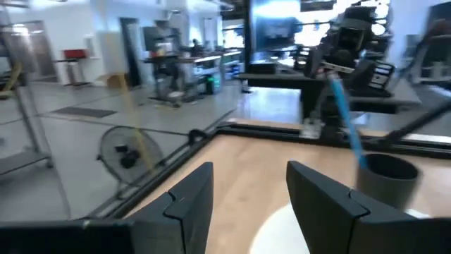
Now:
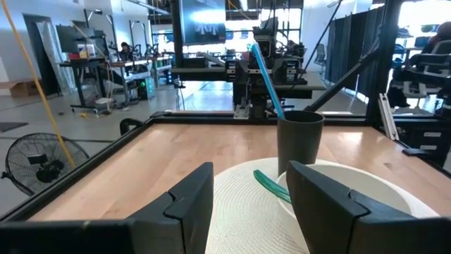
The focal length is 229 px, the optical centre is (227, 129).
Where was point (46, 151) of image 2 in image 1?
[128, 142]
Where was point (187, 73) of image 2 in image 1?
[254, 79]
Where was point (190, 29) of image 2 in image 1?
[261, 33]
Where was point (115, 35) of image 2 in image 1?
[189, 32]
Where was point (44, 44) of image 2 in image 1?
[132, 43]
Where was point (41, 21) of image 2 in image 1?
[132, 23]
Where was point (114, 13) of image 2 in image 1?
[190, 12]
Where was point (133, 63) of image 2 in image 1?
[203, 59]
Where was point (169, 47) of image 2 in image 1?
[237, 42]
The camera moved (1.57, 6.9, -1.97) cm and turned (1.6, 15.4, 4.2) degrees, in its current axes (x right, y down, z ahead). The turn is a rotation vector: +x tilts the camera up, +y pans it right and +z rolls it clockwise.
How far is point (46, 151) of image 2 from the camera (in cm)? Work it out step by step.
Match in image 1: (128, 142)
Lens distortion: small
With the camera's turn undone = (128, 142) rotated by (-1.6, -15.4, -4.2) degrees = (44, 162)
Shift in y = 162 − 151 = 11 px
Pixels from centre = 162 − 129 = 33 px
Depth = (focal length × move down − pixels from centre × move ahead) ÷ shift = (229 × 6.9 − 33 × (-1.97)) ÷ 11 = (1580.1 − (-65.01)) ÷ 11 = 1645.11 ÷ 11 = 149.6 cm
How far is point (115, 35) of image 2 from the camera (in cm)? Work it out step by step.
Match in image 1: (189, 32)
Lens distortion: small
With the camera's turn undone = (189, 32) rotated by (-1.6, -15.4, -4.2) degrees = (114, 37)
Shift in y = 37 − 35 = 2 px, too small to triangulate
Depth ≈ 484.0 cm
